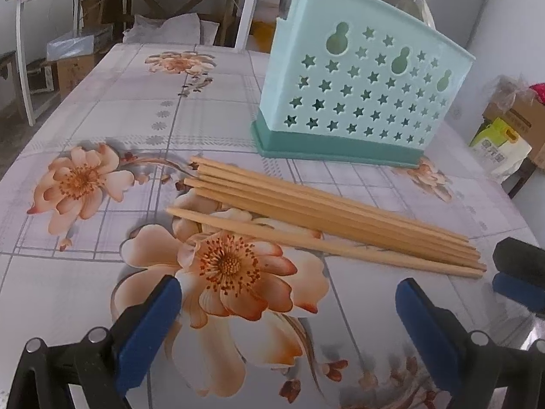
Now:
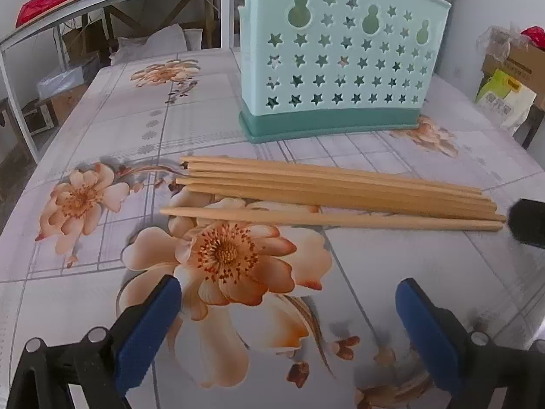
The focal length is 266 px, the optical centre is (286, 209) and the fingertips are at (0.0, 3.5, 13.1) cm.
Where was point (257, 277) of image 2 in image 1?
[257, 293]
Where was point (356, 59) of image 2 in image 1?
[377, 95]
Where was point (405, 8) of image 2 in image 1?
[434, 55]
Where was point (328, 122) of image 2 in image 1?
[338, 150]
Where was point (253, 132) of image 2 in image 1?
[265, 146]
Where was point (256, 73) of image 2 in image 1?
[282, 90]
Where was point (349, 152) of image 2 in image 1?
[352, 182]
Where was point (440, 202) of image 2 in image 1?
[430, 245]
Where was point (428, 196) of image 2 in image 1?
[420, 238]
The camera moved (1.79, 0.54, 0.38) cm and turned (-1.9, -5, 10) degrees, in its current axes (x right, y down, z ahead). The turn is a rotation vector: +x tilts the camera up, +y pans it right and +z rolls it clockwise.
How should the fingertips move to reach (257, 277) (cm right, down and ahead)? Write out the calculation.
In image 1: (257, 293)
Lens distortion: small
Corrected for the turn = (257, 293) rotated by (1.9, 5, -10) degrees = (294, 285)
Shift in x = 294 - 257 = 37 px
Pixels from centre = 294 - 286 = 8 px
Depth = (focal length * move right - pixels from centre * move ahead) / shift = (266 * 1.79 - 8 * 0.38) / 37 = (476.14 - 3.04) / 37 = 473.1 / 37 = 12.8 cm
Right of the camera = (x - centre x) * depth / focal length = (257 - 286) * 12.8 / 266 = -1.4 cm
Down from the camera = (y - centre y) * depth / focal length = (277 - 209) * 12.8 / 266 = 3.3 cm
From the fingertips = (right, down, depth) - fingertips = (-1.4, 3.3, 12.8) - (0.0, 3.5, 13.1) = (-1.4, -0.2, -0.3) cm
Would the fingertips close on that exact spot? yes
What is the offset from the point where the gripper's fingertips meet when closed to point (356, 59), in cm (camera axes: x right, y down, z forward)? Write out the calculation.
In image 1: (377, 95)
Lens distortion: noticeable, but triangulation still works here
Corrected for the turn = (377, 95) rotated by (1.9, 5, -10) degrees = (382, 64)
Shift in x = 382 - 356 = 26 px
Pixels from centre = 382 - 286 = 96 px
Depth = (focal length * move right - pixels from centre * move ahead) / shift = (266 * 1.79 - 96 * 0.38) / 26 = (476.14 - 36.48) / 26 = 439.66 / 26 = 16.9 cm
Right of the camera: about 5.2 cm
Down from the camera: about -11.1 cm
From the fingertips = (right, down, depth) - fingertips = (5.2, -11.1, 16.9) - (0.0, 3.5, 13.1) = (5.2, -14.6, 3.8) cm
Would the fingertips close on that exact spot? no
